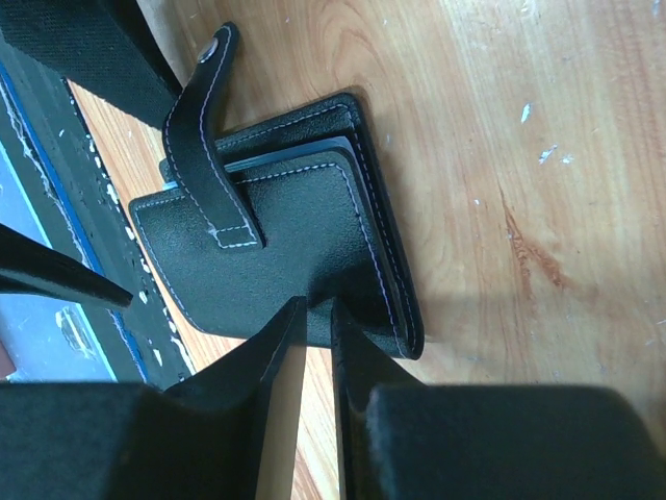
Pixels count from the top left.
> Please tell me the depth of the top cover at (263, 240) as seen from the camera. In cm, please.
14.7
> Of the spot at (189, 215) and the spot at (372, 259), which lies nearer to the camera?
spot at (372, 259)
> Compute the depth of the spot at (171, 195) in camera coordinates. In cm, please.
16.1
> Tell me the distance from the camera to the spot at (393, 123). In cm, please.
12.5
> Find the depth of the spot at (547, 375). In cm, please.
12.4
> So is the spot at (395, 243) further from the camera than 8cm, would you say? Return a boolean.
true
